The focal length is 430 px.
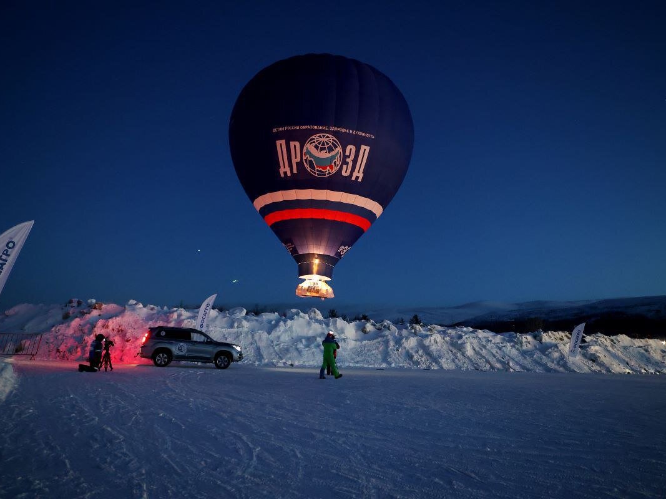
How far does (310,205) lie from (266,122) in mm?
4923

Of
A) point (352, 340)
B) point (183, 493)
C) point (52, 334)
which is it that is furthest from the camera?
point (352, 340)

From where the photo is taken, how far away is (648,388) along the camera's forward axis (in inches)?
562

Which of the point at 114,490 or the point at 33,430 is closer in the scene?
the point at 114,490

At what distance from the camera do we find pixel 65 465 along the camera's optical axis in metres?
4.08

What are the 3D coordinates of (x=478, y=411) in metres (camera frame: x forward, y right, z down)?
(7.92, 2.65, 2.97)

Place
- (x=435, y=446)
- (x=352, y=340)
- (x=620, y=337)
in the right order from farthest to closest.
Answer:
(x=620, y=337) → (x=352, y=340) → (x=435, y=446)

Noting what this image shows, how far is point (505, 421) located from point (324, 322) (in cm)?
2075

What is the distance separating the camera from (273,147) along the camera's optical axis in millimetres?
22194

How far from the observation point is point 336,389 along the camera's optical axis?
10.9m

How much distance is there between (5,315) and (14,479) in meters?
26.3

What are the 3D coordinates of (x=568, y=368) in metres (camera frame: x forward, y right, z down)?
(25.52, 13.75, 6.95)

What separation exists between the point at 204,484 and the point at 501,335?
28.8m

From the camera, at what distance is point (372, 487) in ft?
12.3

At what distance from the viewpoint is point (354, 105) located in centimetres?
2210

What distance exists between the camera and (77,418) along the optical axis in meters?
6.21

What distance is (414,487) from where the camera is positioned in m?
3.75

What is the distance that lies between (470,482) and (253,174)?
2133 cm

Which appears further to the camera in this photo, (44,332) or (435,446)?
(44,332)

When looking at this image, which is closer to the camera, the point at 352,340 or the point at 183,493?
the point at 183,493

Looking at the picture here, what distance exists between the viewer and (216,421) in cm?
634

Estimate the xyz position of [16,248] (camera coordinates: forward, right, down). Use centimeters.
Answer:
(1129, -854, -3)

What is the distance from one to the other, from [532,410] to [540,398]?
7.55 feet
